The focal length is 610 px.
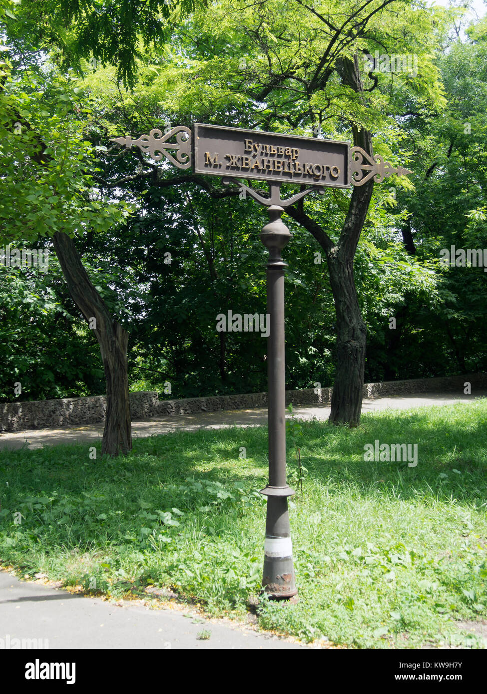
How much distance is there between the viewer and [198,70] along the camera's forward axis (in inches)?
501

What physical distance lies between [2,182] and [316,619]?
6447 millimetres

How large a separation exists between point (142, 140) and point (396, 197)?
21807 millimetres

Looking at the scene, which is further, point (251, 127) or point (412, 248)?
point (412, 248)

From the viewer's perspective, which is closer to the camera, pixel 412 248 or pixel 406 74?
pixel 406 74

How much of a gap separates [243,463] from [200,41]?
11.5 metres

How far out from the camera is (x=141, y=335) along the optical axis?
17562 millimetres

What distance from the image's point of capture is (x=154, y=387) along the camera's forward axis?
1984 cm

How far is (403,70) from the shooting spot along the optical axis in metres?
12.6

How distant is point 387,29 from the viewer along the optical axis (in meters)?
11.9

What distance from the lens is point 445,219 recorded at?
24688 millimetres

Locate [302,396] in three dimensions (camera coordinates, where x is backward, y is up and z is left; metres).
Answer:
(-19.67, -1.60, -1.93)

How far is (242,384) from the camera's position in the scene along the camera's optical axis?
61.4ft

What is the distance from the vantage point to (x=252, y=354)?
1912 cm

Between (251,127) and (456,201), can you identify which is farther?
(456,201)

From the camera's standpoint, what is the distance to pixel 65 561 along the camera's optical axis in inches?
216

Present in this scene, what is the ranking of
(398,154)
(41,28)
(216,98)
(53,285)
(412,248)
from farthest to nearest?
1. (412,248)
2. (398,154)
3. (53,285)
4. (216,98)
5. (41,28)

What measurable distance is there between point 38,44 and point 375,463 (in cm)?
942

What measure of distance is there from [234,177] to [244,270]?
11043mm

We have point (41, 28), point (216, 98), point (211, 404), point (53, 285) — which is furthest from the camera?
point (211, 404)

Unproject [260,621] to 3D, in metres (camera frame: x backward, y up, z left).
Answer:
(-4.36, -1.97, -0.12)

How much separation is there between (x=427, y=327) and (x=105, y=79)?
16.9m

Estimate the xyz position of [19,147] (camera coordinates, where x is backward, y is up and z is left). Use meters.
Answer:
(-7.98, 2.63, 2.95)
